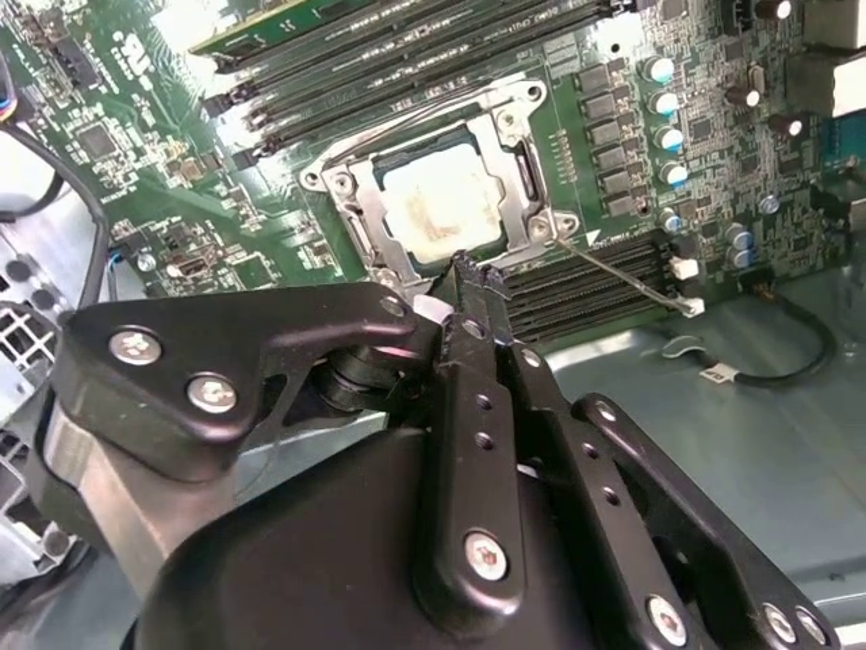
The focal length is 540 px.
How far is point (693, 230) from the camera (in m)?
0.23
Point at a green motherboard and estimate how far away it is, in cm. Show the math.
Position in the image: (253, 138)
Opposite edges: (60, 152), (839, 152)
Size in the image = 839 - 60 = 779 px
Actual size: about 31.1 cm
Distance from the camera = focal length * actual size / size in the image = 540 * 31.1 / 779 = 21.6 cm
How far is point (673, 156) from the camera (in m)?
0.21
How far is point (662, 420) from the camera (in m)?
0.21
